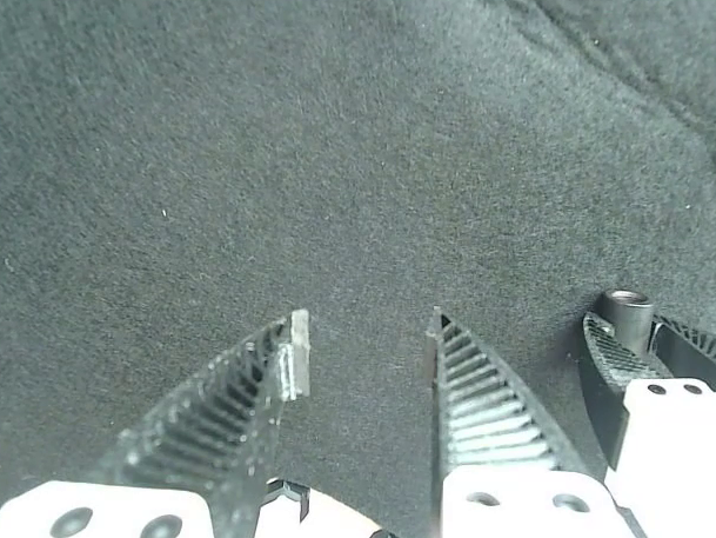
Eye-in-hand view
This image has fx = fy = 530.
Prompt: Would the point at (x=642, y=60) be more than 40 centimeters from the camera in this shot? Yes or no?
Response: No

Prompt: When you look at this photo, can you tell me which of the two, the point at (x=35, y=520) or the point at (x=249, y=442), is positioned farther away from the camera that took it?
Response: The point at (x=249, y=442)

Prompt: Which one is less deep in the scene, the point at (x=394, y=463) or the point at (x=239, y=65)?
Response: The point at (x=239, y=65)

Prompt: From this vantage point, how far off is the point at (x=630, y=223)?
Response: 19.7 centimeters

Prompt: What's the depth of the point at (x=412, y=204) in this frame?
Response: 19.2 centimeters

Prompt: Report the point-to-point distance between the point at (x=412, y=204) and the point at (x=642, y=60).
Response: 9.0 centimeters

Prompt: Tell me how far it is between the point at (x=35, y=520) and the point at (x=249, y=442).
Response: 3.3 centimeters

